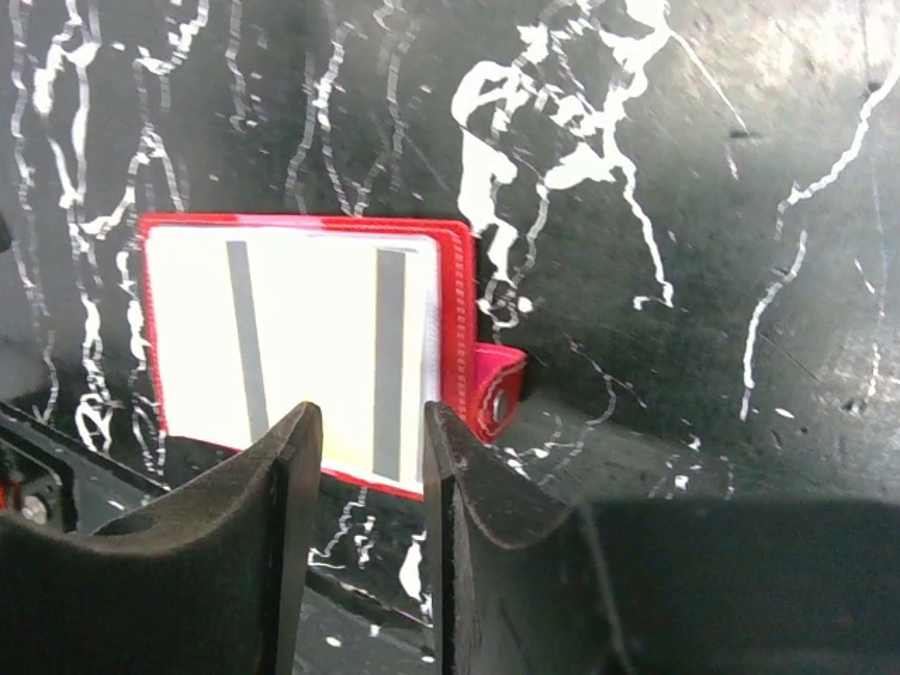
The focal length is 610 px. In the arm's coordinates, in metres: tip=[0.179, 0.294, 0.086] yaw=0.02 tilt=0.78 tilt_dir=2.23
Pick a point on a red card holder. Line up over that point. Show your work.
Red card holder: at (480, 366)
Going straight down, the gripper lands at: (469, 353)
Offset right in the image ~ 0.003 m
Offset up in the image ~ -0.005 m
Image right, in the arm's axes = (cos(yaw), sin(yaw)) = (cos(0.02), sin(0.02)) = (1.000, 0.020)
Image up, in the arm's axes = (-sin(yaw), cos(yaw)) = (-0.020, 1.000)
Move = offset right * image right + offset up * image up = 0.003 * (1.000, 0.020) + (-0.005) * (-0.020, 1.000) = (0.003, -0.005) m
Goal = tip + move = (0.179, 0.294) + (0.003, -0.005) = (0.182, 0.289) m
Length of the move = sqrt(0.003**2 + (-0.005)**2) = 0.006 m
Lined up before the move (within 0.02 m)? 0.006 < 0.02, so yes
